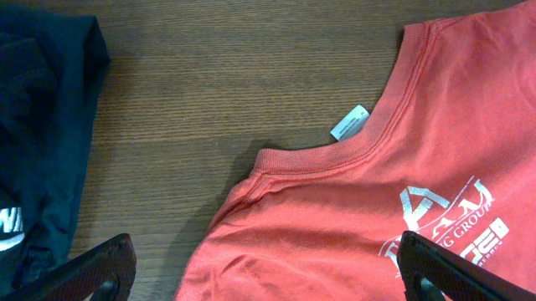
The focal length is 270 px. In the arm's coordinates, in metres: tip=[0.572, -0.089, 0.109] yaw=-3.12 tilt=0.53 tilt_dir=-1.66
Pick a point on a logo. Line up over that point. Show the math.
Logo: at (13, 220)
Where the gripper would land: (257, 206)
Gap right in the image ≈ -0.146 m
Gap up in the image ≈ -0.005 m
Image right, in the arm's axes = (cos(yaw), sin(yaw)) = (cos(-3.12), sin(-3.12)) = (-1.000, -0.022)
Image up, in the arm's axes = (-sin(yaw), cos(yaw)) = (0.022, -1.000)
Move = gap right * image right + gap up * image up = -0.146 * (-1.000, -0.022) + (-0.005) * (0.022, -1.000) = (0.146, 0.008) m
Target = tip + move = (0.572, -0.089) + (0.146, 0.008) = (0.718, -0.081) m
Length of the move = sqrt(0.146^2 + 0.008^2) = 0.146 m
Lined up before moving (within 0.02 m)? 0.146 >= 0.02, so no
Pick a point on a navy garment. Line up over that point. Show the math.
Navy garment: at (54, 58)
Where the gripper would land: (257, 206)
Gap right in the image ≈ -0.122 m
Gap up in the image ≈ 0.092 m
Image right, in the arm's axes = (cos(yaw), sin(yaw)) = (cos(-3.12), sin(-3.12)) = (-1.000, -0.022)
Image up, in the arm's axes = (-sin(yaw), cos(yaw)) = (0.022, -1.000)
Move = gap right * image right + gap up * image up = -0.122 * (-1.000, -0.022) + 0.092 * (0.022, -1.000) = (0.124, -0.089) m
Target = tip + move = (0.572, -0.089) + (0.124, -0.089) = (0.696, -0.178) m
Length of the move = sqrt(0.124^2 + (-0.089)^2) = 0.153 m
Lined up before moving (within 0.02 m)? 0.153 >= 0.02, so no
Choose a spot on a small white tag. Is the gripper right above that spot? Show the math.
Small white tag: at (350, 124)
Where the gripper would land: (257, 206)
Gap right in the image ≈ 0.073 m
Gap up in the image ≈ 0.063 m
Image right, in the arm's axes = (cos(yaw), sin(yaw)) = (cos(-3.12), sin(-3.12)) = (-1.000, -0.022)
Image up, in the arm's axes = (-sin(yaw), cos(yaw)) = (0.022, -1.000)
Move = gap right * image right + gap up * image up = 0.073 * (-1.000, -0.022) + 0.063 * (0.022, -1.000) = (-0.072, -0.065) m
Target = tip + move = (0.572, -0.089) + (-0.072, -0.065) = (0.500, -0.154) m
Length of the move = sqrt((-0.072)^2 + (-0.065)^2) = 0.097 m
Lined up (within 0.02 m)? 0.097 >= 0.02, so no
